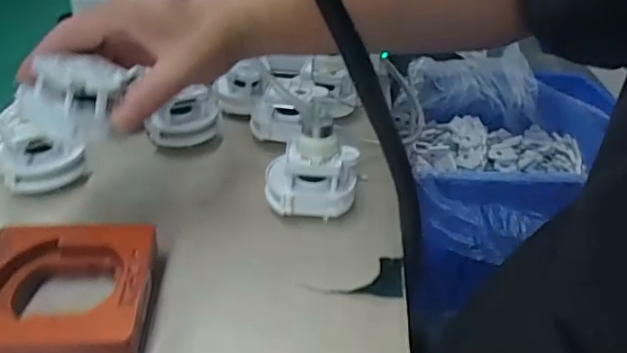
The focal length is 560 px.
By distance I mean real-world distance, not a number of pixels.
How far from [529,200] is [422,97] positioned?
0.349m

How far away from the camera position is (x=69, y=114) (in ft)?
1.108

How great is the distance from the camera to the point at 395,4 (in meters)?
0.419

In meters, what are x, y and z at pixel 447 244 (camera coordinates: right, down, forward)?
(0.200, 0.102, 0.841)

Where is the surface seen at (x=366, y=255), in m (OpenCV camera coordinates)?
(0.039, 0.058, 0.413)

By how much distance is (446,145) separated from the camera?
1128mm

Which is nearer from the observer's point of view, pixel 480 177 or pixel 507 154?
pixel 480 177

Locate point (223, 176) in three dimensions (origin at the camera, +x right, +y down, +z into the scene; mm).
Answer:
(-76, 0, 480)

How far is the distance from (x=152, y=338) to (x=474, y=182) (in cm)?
59.2

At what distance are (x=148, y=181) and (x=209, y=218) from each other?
0.070m

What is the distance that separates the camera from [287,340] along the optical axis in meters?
0.343

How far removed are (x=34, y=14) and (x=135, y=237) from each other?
3.298ft

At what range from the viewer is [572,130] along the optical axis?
1.164m

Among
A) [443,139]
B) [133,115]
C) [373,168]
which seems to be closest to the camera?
[133,115]

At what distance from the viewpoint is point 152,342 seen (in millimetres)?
332

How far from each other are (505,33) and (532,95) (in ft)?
2.579

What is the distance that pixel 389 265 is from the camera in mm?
373

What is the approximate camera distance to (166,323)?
0.346 metres

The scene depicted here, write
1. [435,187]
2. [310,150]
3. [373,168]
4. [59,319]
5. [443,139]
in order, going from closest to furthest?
1. [59,319]
2. [310,150]
3. [373,168]
4. [435,187]
5. [443,139]

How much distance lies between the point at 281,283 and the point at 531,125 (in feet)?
3.245

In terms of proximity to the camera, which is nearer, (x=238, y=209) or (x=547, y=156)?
(x=238, y=209)

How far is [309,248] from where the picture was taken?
0.413 metres

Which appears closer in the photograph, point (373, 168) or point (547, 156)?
point (373, 168)
